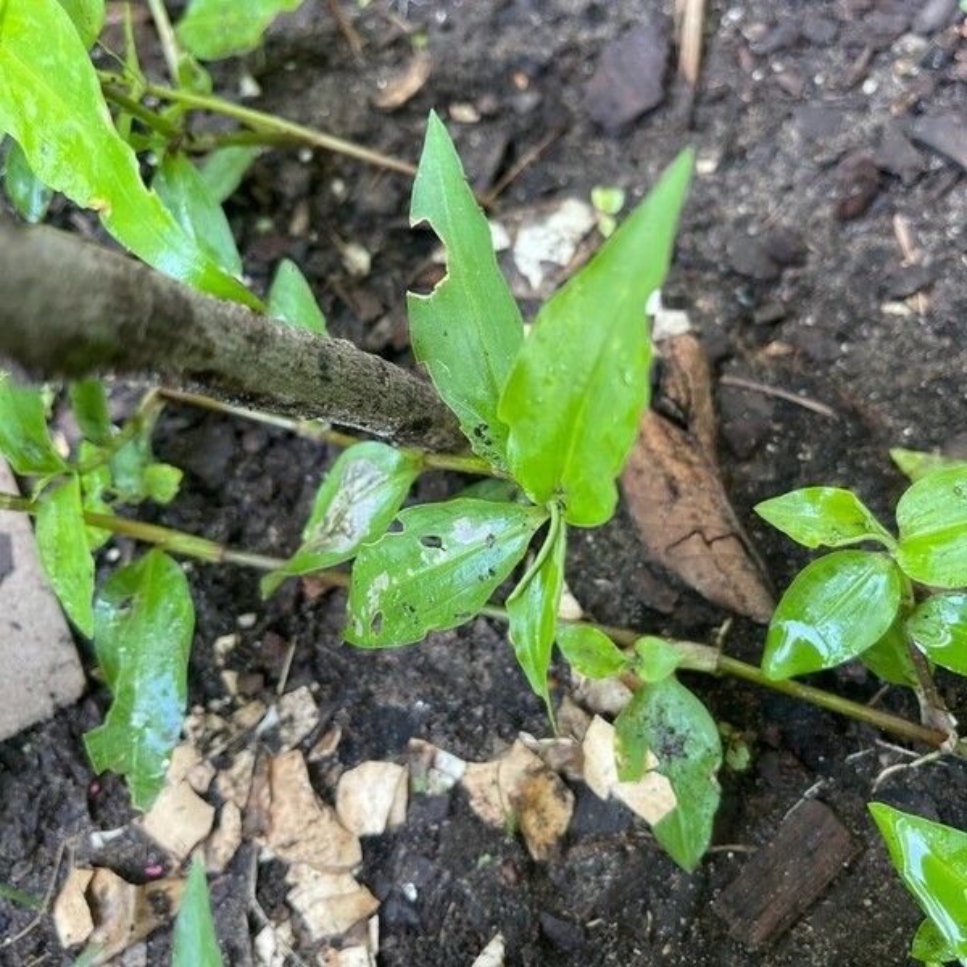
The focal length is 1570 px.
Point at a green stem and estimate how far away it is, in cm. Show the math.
Position in the image: (329, 432)
Edge pixels: (158, 390), (503, 474)
Apparent size = √((503 - 158)² + (474 - 390)²) = 355 px
Real size ≈ 6.8 cm
Distance = focal length × real size / apparent size = 1570 × 6.8 / 355 = 30.1 cm
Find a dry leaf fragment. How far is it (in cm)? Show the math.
Position in the image: (692, 493)
Edge pixels: (663, 345), (721, 606)
Apparent size = √((721 - 663)² + (606 - 345)²) = 267 px
Real size ≈ 5.0 cm
Distance = focal length × real size / apparent size = 1570 × 5.0 / 267 = 29.4 cm
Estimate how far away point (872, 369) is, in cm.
29.8
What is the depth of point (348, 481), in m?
0.272
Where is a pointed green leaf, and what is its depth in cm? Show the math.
Position in the image: (593, 363)
Edge pixels: (545, 502), (687, 150)
Apparent size = √((687 - 545)² + (502 - 150)²) = 380 px
Real size ≈ 5.1 cm
Distance = focal length × real size / apparent size = 1570 × 5.1 / 380 = 21.1 cm
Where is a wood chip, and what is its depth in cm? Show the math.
Position in the image: (785, 875)
Edge pixels: (732, 937), (835, 814)
Apparent size = √((835 - 732)² + (937 - 814)²) = 160 px
Real size ≈ 2.8 cm
Distance = focal length × real size / apparent size = 1570 × 2.8 / 160 = 27.5 cm
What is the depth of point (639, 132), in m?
0.327
